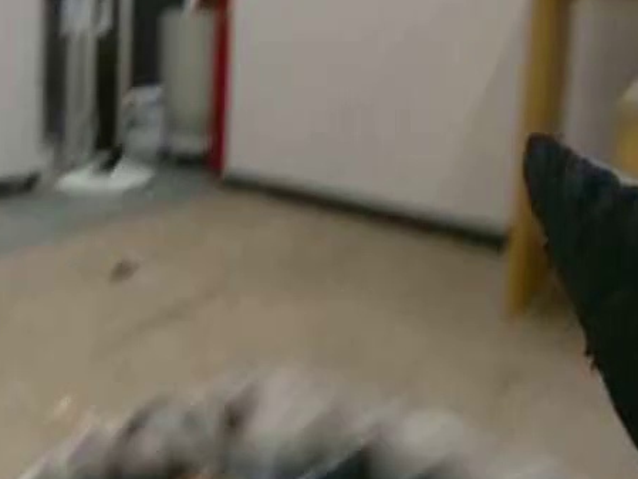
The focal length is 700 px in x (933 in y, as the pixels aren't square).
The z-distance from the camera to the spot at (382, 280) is 1.815 meters.
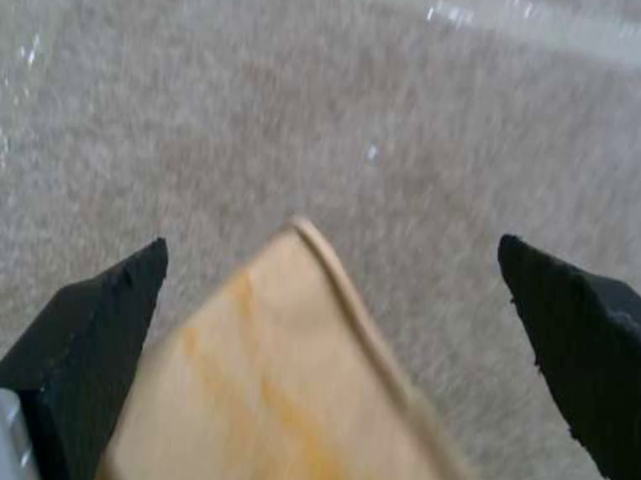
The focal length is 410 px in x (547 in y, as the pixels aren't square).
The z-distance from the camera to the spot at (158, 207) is 0.197 meters.
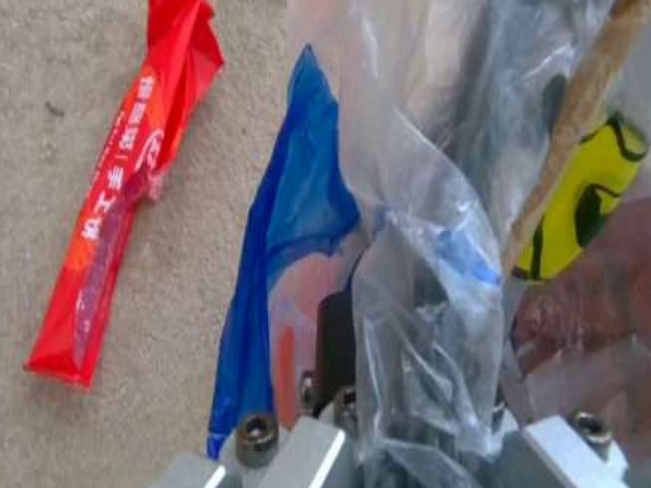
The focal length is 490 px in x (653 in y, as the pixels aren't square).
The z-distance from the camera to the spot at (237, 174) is 0.423 meters.
